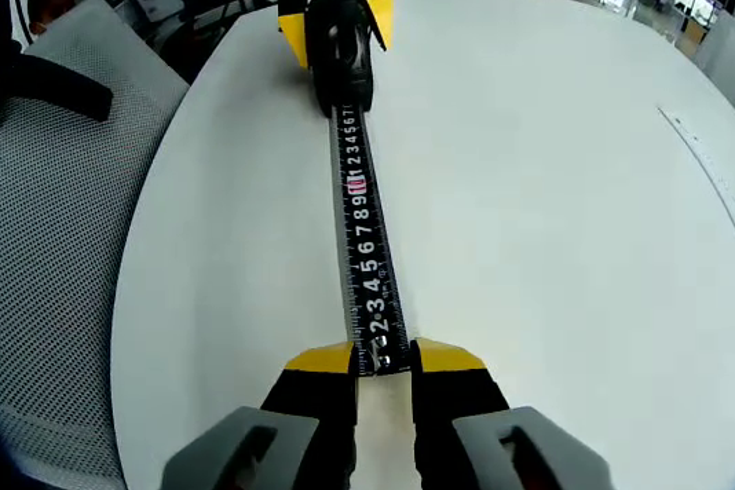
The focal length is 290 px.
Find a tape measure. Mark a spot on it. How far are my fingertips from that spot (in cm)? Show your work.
Where the fingertips would meet: pixel (385, 340), depth: about 12.5 cm
Tape measure: pixel (370, 293), depth: about 13.1 cm
Forward = object depth - fingertip depth = 13.1 - 12.5 = 0.6 cm
Right of the fingertips: about -0.7 cm
Down from the fingertips: about -2.2 cm
Distance = sqrt(forward^2 + right^2 + down^2) = sqrt(0.6^2 + (-0.7)^2 + (-2.2)^2) = 2.4 cm
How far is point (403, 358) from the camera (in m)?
0.111
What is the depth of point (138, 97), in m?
0.234
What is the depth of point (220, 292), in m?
0.148
